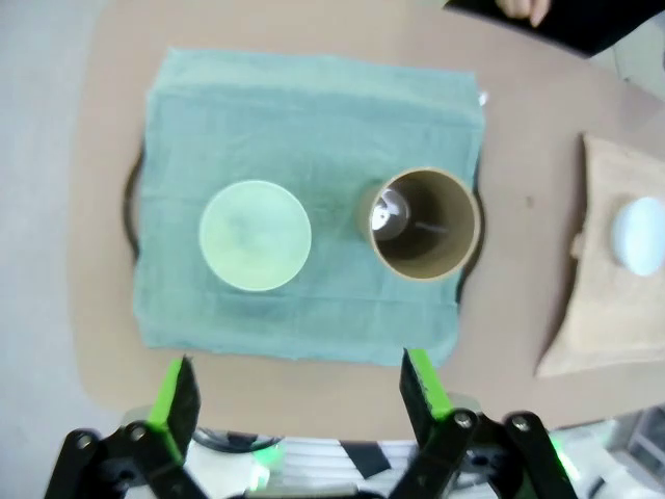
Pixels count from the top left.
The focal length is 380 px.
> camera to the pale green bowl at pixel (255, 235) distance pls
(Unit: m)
Estimated at 0.397m.
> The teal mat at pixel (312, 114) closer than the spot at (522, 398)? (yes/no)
yes
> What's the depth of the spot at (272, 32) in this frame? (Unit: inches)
Somewhere near 15.7in.
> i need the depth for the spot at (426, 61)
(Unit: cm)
Close to 41.4cm.
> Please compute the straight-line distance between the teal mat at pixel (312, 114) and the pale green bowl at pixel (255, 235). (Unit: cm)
14.8cm or so.
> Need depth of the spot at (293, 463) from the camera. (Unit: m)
0.649m, roughly.
